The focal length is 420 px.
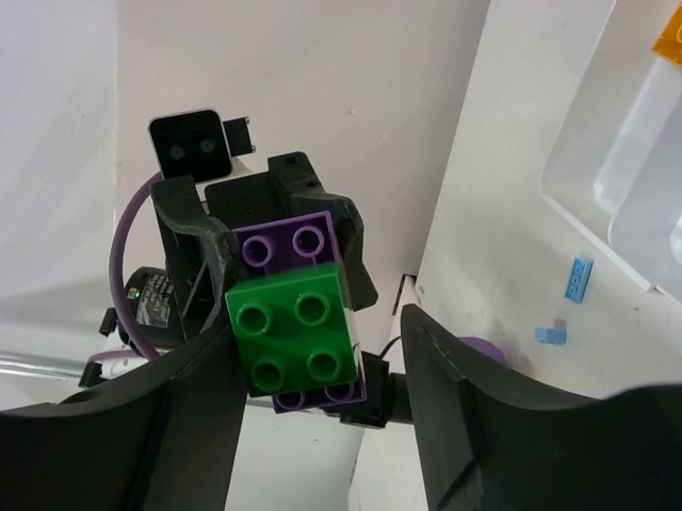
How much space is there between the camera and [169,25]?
2.126 ft

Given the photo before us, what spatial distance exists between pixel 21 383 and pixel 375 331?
2.623 feet

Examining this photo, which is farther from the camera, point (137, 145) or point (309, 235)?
point (137, 145)

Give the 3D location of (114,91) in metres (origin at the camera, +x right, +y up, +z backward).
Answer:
(-0.374, 0.274, -0.681)

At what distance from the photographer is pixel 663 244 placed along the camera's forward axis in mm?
226

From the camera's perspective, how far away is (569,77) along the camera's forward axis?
360 mm

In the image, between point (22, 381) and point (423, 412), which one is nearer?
point (423, 412)

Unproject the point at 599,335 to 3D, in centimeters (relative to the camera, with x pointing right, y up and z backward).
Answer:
(17.0, -5.1, -27.6)

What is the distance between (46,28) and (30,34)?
0.029m

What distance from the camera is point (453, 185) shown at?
24.79 inches

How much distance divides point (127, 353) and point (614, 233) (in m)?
0.442

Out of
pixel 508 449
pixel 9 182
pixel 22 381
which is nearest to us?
pixel 508 449

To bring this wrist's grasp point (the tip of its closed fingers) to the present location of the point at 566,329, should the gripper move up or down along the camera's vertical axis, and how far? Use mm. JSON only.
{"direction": "down", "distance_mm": 34}

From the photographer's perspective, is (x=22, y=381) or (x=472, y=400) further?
(x=22, y=381)

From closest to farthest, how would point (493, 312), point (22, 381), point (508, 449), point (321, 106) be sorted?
point (508, 449)
point (493, 312)
point (321, 106)
point (22, 381)

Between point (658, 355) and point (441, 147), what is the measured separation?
0.563 m

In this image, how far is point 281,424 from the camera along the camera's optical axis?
1.013 meters

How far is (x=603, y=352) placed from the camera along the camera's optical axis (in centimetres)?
27.1

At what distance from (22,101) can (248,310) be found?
0.836 meters

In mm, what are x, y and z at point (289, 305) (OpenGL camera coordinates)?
(-15, -13, -115)

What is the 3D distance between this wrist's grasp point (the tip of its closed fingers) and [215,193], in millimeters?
126

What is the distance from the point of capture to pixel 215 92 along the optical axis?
68.8 centimetres

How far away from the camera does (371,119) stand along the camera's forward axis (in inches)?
28.11

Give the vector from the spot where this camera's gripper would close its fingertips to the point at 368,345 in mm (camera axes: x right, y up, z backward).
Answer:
(58, -164, -741)

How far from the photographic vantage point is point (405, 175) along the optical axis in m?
0.753

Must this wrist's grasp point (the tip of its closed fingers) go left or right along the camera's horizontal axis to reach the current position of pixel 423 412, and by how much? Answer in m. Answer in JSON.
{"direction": "right", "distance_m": 0.026}

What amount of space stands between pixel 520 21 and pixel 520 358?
0.380m
